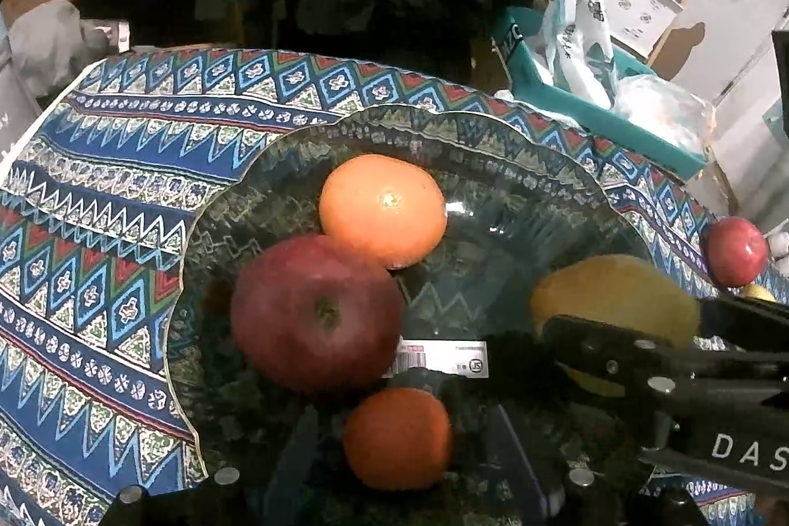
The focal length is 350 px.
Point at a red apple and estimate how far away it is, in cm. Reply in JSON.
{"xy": [314, 310], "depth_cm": 12.1}
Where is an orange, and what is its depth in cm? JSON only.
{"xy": [383, 207], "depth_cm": 15.3}
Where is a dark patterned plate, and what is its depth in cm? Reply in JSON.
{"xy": [527, 212], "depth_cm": 20.2}
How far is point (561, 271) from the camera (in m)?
0.146
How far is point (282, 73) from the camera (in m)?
0.220
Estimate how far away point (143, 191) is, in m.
0.185
